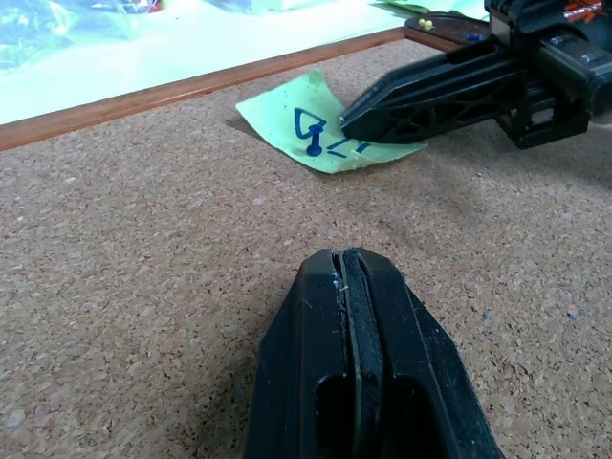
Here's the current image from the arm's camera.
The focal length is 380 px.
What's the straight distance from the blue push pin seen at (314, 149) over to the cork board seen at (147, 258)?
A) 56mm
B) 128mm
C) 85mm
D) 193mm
C) 85mm

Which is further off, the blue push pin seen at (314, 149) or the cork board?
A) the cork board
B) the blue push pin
B) the blue push pin

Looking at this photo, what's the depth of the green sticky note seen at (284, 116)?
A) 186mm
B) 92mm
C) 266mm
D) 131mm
A) 186mm

